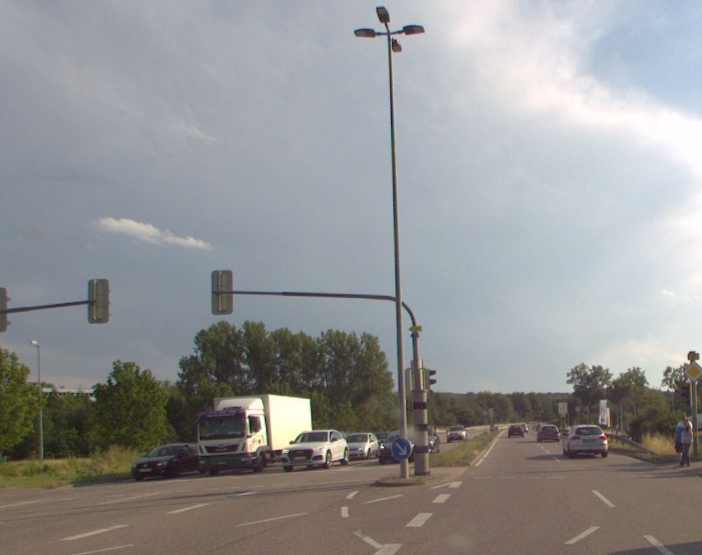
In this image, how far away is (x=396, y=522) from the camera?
962cm

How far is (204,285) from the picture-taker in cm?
2045

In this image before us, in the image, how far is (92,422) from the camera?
2351 inches

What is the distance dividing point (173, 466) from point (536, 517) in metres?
22.4

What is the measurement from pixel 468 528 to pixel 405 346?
8639 millimetres

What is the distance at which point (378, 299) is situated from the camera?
19.8m

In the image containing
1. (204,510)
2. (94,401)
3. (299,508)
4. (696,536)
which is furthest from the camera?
(94,401)

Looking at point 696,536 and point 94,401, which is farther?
point 94,401

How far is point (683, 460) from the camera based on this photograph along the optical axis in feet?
62.1

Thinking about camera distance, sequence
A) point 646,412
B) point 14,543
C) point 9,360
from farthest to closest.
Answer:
point 9,360 → point 646,412 → point 14,543

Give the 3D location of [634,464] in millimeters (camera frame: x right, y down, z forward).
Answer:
(10413, 6555, 21277)

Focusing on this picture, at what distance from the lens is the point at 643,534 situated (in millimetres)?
7418

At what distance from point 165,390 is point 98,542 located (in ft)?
187

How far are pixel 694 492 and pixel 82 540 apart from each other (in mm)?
11150

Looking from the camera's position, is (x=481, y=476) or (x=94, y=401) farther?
(x=94, y=401)

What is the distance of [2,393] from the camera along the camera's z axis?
47055 millimetres

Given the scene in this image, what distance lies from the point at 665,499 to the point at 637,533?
3.92 metres

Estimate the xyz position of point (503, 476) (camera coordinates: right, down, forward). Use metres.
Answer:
(4.35, 5.57, 17.49)

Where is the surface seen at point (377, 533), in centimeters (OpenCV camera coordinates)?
(34, 351, 869)

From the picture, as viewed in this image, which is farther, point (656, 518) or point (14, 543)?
point (14, 543)

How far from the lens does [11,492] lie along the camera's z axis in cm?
2542

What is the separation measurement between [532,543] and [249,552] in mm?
3470

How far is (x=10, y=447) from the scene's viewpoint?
157 ft
